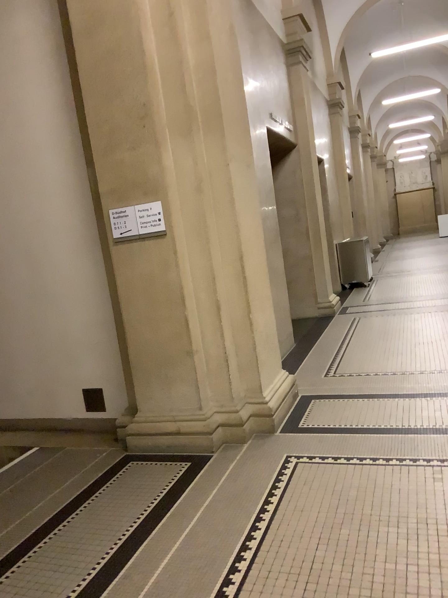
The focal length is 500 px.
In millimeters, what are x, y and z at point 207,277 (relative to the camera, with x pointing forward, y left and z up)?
(3676, 127, 142)

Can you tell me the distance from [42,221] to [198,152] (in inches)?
60.5

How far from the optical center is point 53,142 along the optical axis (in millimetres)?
4023

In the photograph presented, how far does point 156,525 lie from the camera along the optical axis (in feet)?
8.83

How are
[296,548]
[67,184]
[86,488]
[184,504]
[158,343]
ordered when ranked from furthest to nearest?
1. [67,184]
2. [158,343]
3. [86,488]
4. [184,504]
5. [296,548]

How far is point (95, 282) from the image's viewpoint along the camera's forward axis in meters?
4.10

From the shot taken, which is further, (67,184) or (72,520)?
(67,184)

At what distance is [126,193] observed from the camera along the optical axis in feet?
11.5

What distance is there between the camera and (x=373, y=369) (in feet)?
15.6

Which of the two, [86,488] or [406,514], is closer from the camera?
[406,514]

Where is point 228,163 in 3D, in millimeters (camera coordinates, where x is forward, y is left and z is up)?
(3697, -28, 992)

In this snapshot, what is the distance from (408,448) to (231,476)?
1.14m

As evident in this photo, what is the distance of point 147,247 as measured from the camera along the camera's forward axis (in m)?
3.54

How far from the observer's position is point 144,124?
3447 millimetres

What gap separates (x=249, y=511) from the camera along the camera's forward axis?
106 inches

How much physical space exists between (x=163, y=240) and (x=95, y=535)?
188cm

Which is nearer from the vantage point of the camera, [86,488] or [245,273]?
[86,488]

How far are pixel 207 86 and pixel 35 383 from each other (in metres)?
2.95

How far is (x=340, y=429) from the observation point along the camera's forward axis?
140 inches

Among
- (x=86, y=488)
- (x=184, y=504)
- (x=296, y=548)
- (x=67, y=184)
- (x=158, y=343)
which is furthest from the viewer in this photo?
(x=67, y=184)

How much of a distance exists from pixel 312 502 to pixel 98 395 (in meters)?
2.24

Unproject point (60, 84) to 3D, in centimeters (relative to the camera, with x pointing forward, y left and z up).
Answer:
(391, 129, 167)

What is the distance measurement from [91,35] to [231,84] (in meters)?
1.08
